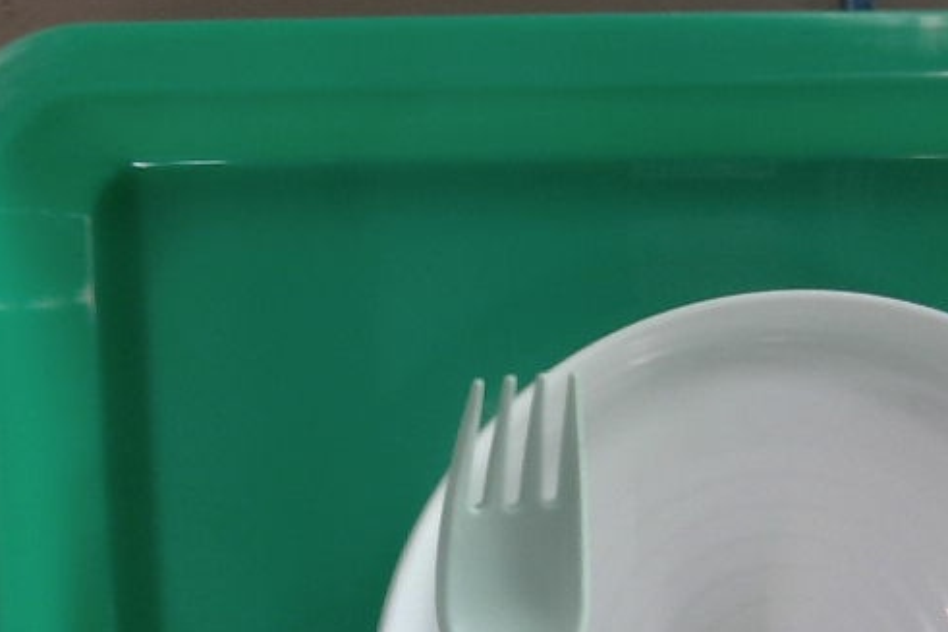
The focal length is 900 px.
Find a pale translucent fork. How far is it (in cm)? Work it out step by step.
Pixel: (510, 559)
Edges: (437, 568), (584, 568)
Size in pixels = 584 - 437 = 147 px
True size ≈ 2.4 cm
Depth = focal length × true size / size in pixels = 900 × 2.4 / 147 = 14.7 cm
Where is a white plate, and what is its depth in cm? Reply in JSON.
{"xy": [844, 530], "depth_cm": 20.6}
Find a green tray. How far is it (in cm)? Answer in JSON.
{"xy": [224, 416], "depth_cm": 20.7}
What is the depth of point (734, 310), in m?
0.191
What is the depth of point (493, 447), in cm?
15.9
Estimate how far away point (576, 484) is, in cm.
15.3
